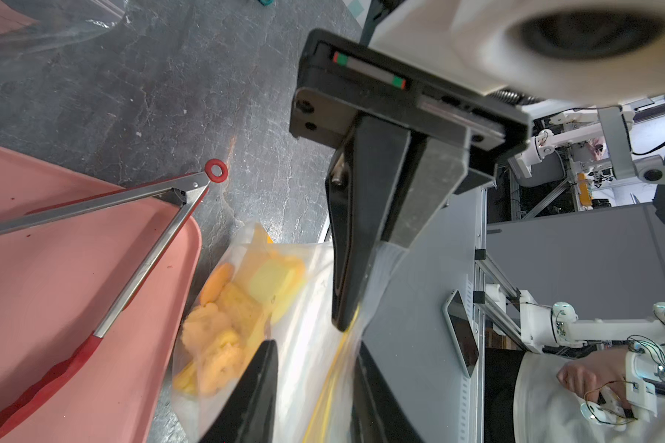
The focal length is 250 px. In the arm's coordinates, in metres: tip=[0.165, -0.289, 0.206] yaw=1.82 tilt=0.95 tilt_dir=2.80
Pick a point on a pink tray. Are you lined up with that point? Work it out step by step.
Pink tray: pixel (39, 281)
Spot straight below the gripper: (196, 316)
Error right in the picture ≈ -0.106 m
Error up in the picture ≈ 0.028 m
Picture right, in the arm's axes = (cos(yaw), sin(yaw)) = (cos(1.82), sin(1.82)) = (-0.247, 0.969)
Picture up, in the arm's axes = (-sin(yaw), cos(yaw)) = (-0.969, -0.247)
Move = error right × picture right + error up × picture up = -0.106 × (-0.247, 0.969) + 0.028 × (-0.969, -0.247) = (-0.001, -0.110) m
Goal = tip + move = (0.165, -0.289) + (-0.001, -0.110) = (0.164, -0.399) m
Distance to move = √((-0.001)² + (-0.110)²) = 0.110 m
Lined up (within 0.02 m)? 0.110 ≥ 0.02, so no
